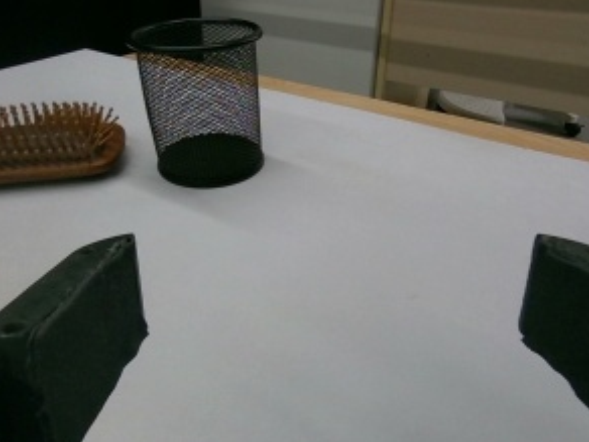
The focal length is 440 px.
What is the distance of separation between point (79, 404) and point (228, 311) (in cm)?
14.8

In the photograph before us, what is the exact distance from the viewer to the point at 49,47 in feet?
4.568

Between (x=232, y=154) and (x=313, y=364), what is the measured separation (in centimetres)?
17.0

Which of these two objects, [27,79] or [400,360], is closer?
[400,360]

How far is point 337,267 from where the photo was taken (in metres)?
0.243

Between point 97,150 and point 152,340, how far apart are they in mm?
182

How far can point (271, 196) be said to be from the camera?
12.02 inches

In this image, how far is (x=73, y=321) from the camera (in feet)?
0.218

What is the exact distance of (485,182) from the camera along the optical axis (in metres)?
0.322

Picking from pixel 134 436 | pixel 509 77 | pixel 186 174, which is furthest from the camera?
pixel 509 77

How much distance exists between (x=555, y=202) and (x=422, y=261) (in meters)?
0.121

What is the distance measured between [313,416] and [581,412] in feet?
0.344

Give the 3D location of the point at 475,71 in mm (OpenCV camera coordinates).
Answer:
(548, -453, 1335)

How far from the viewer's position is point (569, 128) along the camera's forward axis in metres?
1.834

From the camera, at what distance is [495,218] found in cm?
28.2

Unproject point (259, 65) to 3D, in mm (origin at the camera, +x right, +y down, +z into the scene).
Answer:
(-136, -598, 1692)

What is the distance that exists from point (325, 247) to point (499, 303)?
0.096 m

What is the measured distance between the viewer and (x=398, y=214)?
0.286 m

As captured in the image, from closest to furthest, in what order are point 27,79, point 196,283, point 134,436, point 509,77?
point 134,436
point 196,283
point 27,79
point 509,77

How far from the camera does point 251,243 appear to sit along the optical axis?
0.859ft

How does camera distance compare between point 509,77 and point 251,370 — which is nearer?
point 251,370

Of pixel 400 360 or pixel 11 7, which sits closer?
pixel 400 360

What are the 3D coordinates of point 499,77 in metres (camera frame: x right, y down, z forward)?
(0.609, -0.426, 1.307)
